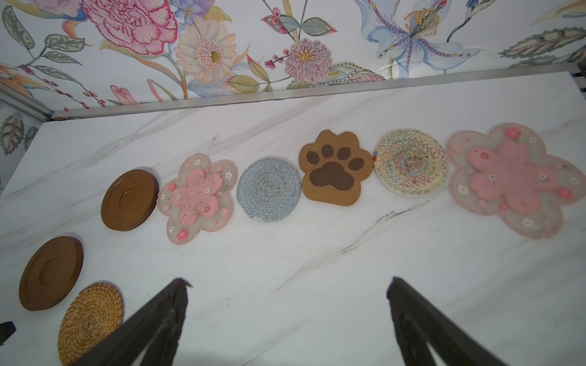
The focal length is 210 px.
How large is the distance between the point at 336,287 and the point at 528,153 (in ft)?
1.047

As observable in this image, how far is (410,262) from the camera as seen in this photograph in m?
0.267

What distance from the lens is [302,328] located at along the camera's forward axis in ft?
0.862

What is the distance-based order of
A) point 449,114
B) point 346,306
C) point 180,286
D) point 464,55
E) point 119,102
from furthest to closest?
point 119,102 > point 464,55 > point 449,114 > point 346,306 > point 180,286

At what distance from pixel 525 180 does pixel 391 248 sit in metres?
0.198

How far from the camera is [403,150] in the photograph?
0.319 meters

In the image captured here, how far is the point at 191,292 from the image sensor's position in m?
0.305

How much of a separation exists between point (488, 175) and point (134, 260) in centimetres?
55.5

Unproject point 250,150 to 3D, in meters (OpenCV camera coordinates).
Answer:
(-0.065, -0.040, 0.380)

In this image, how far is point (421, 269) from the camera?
0.262 metres

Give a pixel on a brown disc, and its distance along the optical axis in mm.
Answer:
(129, 200), 379 mm

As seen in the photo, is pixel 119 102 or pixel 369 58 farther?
pixel 119 102

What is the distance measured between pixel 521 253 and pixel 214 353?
403mm

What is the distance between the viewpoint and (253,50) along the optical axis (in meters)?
0.383

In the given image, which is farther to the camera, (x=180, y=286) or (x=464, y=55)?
(x=464, y=55)

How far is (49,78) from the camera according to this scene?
47.0cm

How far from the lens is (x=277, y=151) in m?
0.368

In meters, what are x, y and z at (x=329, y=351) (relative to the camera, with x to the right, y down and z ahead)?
(0.053, 0.203, 0.249)
